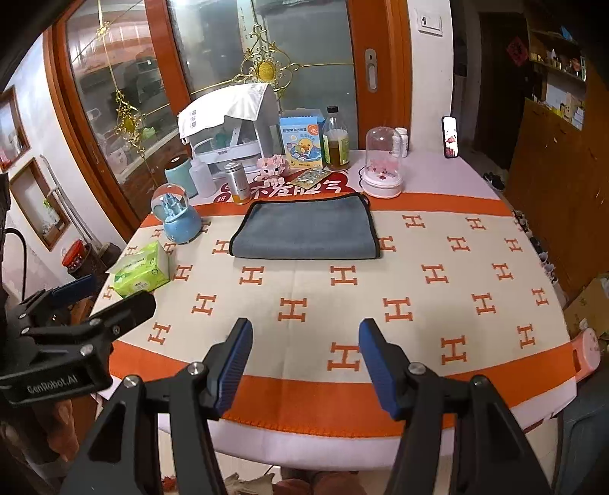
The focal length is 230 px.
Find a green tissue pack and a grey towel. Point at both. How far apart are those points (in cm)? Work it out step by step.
Green tissue pack: pixel (144, 270), depth ≈ 41.5 cm
Grey towel: pixel (333, 227), depth ≈ 48.3 cm
Difference across the image ≈ 41.2 cm
Depth difference = 48.3 − 41.5 = 6.8 cm
Distance = √(difference across the image² + depth difference²) = √(41.2² + 6.8²) = 41.8 cm
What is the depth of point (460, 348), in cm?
29.0
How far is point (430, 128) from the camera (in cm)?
66.2
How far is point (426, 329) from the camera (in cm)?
32.4
